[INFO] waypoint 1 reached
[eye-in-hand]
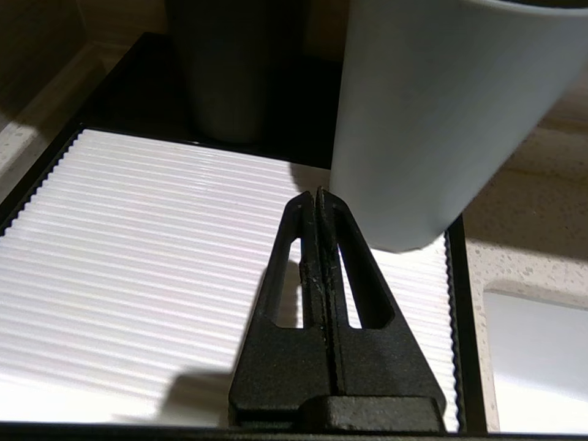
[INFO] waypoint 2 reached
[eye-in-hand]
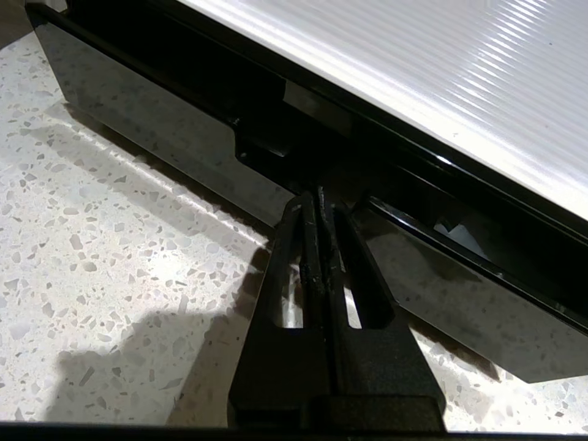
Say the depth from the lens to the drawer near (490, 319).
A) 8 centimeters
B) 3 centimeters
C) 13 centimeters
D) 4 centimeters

C

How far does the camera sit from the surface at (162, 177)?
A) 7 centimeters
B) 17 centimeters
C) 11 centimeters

B

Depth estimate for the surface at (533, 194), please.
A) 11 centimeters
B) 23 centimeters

A

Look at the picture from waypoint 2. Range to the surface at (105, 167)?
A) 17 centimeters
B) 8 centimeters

A

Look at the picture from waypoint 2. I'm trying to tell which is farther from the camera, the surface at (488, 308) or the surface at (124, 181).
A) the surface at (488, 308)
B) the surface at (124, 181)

B

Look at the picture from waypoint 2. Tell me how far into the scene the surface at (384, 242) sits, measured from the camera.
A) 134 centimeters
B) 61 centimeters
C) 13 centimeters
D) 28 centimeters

C

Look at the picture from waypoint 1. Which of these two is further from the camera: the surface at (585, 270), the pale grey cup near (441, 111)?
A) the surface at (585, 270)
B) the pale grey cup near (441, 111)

A

